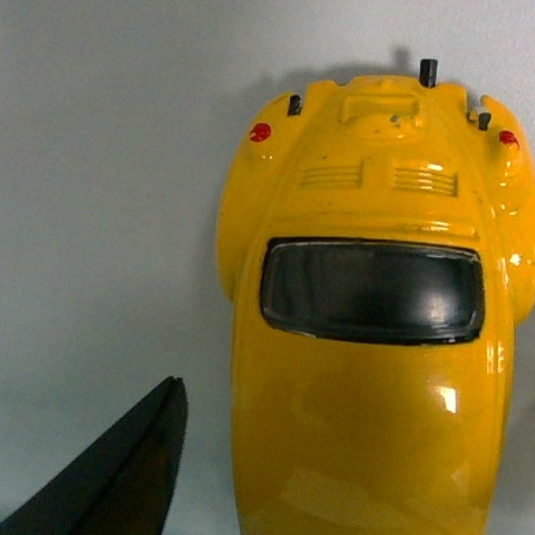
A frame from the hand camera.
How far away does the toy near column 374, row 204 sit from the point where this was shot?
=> 7.0 centimetres
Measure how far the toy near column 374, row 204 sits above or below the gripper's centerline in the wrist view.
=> Up: 4.1 centimetres
